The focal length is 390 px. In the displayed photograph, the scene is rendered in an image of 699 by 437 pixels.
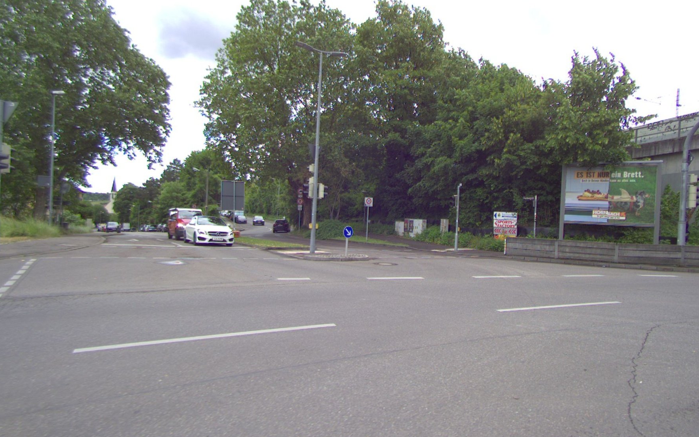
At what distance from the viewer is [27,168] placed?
2279cm

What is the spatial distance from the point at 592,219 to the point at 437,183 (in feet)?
31.2

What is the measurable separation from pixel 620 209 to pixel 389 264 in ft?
41.6

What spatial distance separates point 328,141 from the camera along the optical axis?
3218cm

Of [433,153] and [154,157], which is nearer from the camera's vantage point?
[433,153]

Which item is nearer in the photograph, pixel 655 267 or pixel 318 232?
pixel 655 267

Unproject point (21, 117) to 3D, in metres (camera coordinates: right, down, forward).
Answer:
(-20.07, -5.93, 23.74)

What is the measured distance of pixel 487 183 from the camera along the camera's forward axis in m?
22.4

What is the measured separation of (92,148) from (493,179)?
27.6m

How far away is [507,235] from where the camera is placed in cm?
1790

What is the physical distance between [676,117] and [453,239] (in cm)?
1359

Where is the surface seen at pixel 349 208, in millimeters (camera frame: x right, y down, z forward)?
(-42, -1175, 47717)

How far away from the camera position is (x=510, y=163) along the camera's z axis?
20603mm

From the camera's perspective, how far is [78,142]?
26.1 meters

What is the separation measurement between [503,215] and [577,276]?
11.0 metres

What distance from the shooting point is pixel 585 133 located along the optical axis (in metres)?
18.8

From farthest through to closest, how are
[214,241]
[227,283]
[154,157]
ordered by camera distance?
[154,157], [214,241], [227,283]

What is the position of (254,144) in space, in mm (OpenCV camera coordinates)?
(-7297, -5428, 29712)

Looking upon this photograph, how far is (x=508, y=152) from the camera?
66.3ft

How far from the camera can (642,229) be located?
59.6 ft

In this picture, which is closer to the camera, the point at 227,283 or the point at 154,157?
the point at 227,283

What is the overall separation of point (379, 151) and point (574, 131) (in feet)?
59.8

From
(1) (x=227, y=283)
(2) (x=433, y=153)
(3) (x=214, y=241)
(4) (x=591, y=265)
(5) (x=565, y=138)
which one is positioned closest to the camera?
(1) (x=227, y=283)
